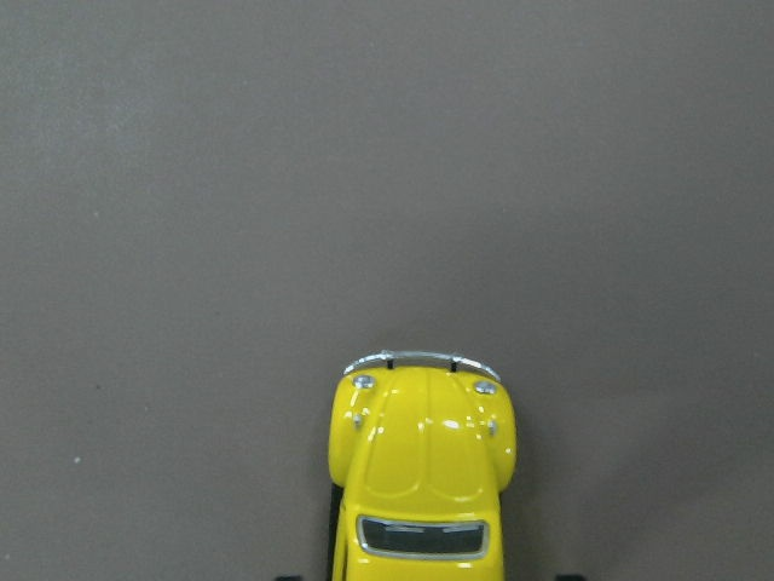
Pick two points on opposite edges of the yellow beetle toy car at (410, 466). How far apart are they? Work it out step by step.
True size ≈ 4.8 cm
Opposite edges: (329, 466), (515, 466)
Size in pixels = 515 - 329 = 186 px
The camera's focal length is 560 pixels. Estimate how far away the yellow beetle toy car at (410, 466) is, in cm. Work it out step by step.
Distance from the camera = focal length × true size / size in pixels = 560 × 4.8 / 186 = 14.5 cm
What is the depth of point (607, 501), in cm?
16.4
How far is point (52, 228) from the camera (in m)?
0.171
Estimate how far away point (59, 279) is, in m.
0.169
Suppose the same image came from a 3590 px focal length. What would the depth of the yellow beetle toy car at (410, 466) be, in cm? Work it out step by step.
Distance from the camera = focal length × true size / size in pixels = 3590 × 4.8 / 186 = 92.6 cm
